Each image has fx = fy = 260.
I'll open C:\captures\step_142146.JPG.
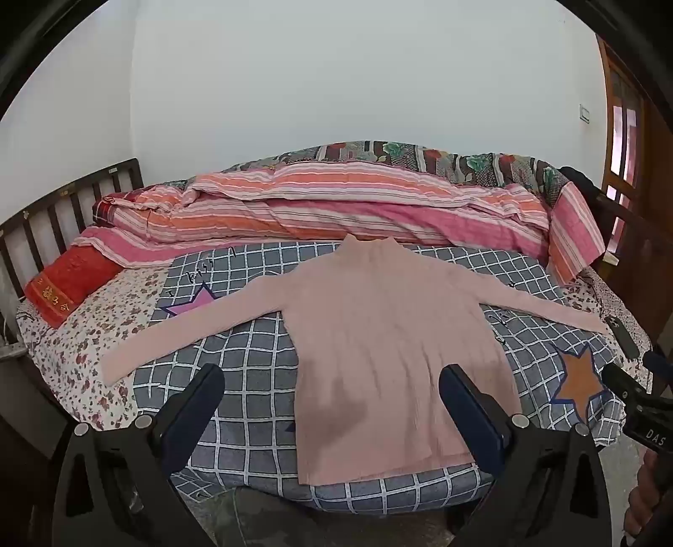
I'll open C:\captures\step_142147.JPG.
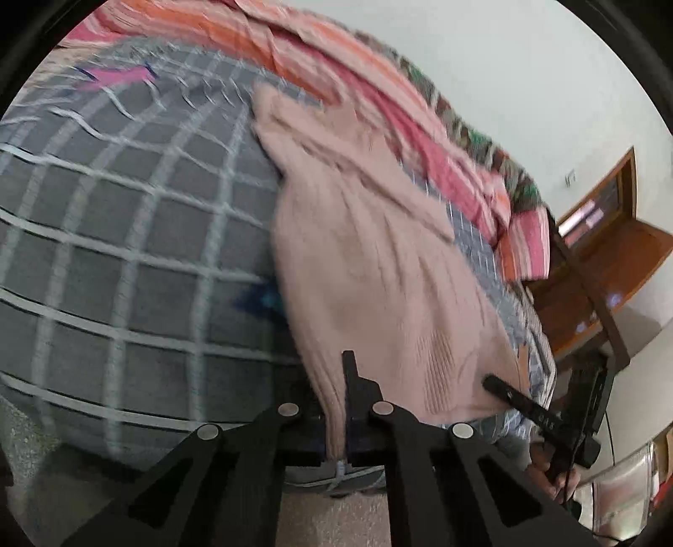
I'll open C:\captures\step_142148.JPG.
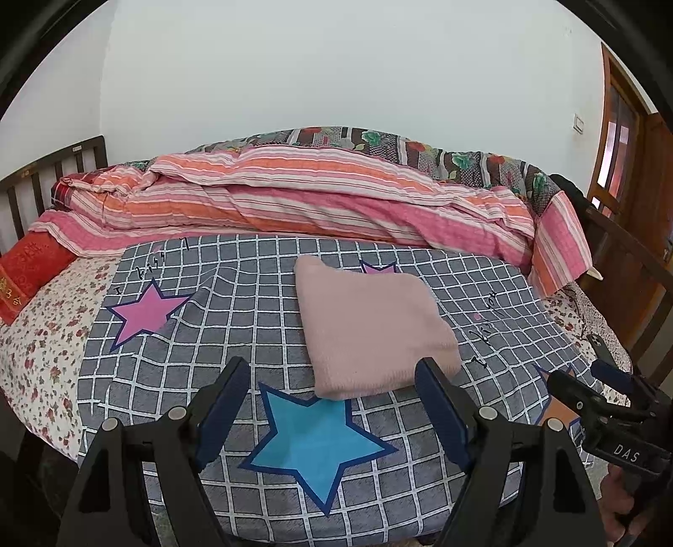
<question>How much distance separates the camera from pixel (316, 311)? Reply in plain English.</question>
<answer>The camera is separated from pixel (316, 311) by 0.362 m.</answer>
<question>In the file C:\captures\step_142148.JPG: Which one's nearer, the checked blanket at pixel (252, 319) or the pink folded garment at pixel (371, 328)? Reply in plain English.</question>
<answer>Between the checked blanket at pixel (252, 319) and the pink folded garment at pixel (371, 328), the one closer to the camera is the pink folded garment.</answer>
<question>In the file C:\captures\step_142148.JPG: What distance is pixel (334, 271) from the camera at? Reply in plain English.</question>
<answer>Relative to the camera, pixel (334, 271) sits at a depth of 0.464 m.</answer>
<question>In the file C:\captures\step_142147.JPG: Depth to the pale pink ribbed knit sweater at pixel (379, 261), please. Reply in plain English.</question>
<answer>The pale pink ribbed knit sweater at pixel (379, 261) sits 0.182 m from the camera.</answer>
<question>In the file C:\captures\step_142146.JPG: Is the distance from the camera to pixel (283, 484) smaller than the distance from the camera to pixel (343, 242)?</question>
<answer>yes</answer>
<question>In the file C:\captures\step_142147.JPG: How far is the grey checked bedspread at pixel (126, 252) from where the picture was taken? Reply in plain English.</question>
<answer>Along the camera's viewing axis, the grey checked bedspread at pixel (126, 252) is 0.093 m out.</answer>
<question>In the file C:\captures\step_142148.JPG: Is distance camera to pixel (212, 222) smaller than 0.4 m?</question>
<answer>no</answer>
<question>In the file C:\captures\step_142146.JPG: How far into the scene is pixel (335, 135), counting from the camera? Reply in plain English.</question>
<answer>The depth of pixel (335, 135) is 0.757 m.</answer>
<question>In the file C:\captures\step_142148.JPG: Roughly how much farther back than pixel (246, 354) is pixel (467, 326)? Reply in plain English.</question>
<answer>From the viewpoint, pixel (467, 326) is farther than pixel (246, 354) by approximately 0.092 m.</answer>
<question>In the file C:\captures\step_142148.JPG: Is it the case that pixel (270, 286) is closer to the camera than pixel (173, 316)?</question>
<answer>no</answer>
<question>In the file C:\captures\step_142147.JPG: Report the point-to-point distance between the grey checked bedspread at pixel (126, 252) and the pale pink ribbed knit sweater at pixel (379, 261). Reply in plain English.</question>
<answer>The grey checked bedspread at pixel (126, 252) and the pale pink ribbed knit sweater at pixel (379, 261) are 0.158 m apart.</answer>
